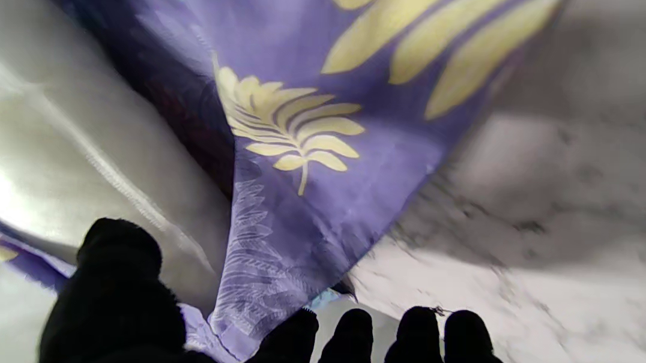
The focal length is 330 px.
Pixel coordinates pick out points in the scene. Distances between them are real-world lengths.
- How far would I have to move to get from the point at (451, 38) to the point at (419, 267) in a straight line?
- about 171 mm
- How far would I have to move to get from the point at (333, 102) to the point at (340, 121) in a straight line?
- about 8 mm
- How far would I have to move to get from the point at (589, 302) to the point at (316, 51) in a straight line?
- about 173 mm
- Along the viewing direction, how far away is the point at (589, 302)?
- about 155 mm
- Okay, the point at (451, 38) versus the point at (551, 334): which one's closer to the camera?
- the point at (451, 38)
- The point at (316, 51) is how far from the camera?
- about 101 mm
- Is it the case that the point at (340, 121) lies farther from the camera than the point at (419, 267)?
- no
